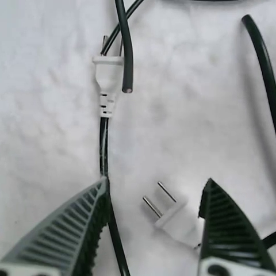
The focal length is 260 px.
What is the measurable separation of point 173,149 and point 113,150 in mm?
37

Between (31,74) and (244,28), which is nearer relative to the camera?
(244,28)

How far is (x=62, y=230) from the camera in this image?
0.295 feet

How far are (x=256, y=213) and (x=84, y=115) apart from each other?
11.6 cm

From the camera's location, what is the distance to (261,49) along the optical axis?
14.2cm

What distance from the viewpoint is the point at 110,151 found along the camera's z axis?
0.164 metres

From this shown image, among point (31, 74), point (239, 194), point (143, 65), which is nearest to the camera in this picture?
point (239, 194)

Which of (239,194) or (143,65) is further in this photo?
(143,65)

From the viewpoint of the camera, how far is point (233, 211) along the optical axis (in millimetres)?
103

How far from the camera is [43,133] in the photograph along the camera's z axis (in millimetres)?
178

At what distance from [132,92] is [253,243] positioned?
108 mm

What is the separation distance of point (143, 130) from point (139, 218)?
0.053m

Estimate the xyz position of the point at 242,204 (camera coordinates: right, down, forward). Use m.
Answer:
(0.056, 0.036, 0.142)

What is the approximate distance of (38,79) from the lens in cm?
18.4

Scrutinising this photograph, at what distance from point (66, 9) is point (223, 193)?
0.161m

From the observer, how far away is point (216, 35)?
0.508 feet

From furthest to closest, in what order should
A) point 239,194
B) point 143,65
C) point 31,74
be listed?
point 31,74 → point 143,65 → point 239,194

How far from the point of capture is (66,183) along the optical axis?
0.170 m

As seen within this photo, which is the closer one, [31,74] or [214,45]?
[214,45]

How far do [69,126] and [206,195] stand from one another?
0.103 metres

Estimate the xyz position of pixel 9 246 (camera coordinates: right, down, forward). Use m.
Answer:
(-0.089, 0.075, 0.176)

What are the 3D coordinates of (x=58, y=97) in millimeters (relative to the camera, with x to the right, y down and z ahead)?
(-55, -28, 178)

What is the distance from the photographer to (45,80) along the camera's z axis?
18.2 cm
